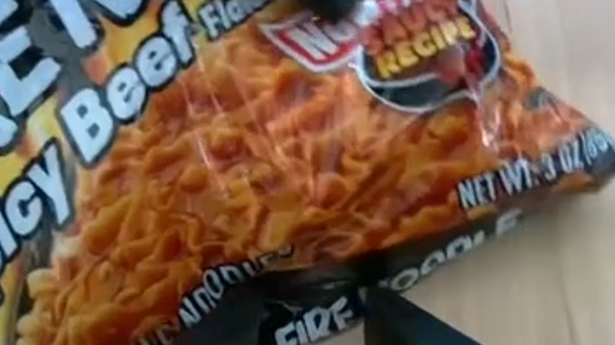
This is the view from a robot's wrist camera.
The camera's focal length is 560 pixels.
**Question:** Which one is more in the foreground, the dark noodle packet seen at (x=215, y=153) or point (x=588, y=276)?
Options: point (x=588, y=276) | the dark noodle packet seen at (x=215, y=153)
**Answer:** the dark noodle packet seen at (x=215, y=153)

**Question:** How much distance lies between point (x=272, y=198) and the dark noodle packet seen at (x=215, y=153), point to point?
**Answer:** 1.2 centimetres

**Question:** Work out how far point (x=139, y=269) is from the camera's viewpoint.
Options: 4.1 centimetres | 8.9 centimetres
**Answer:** 8.9 centimetres

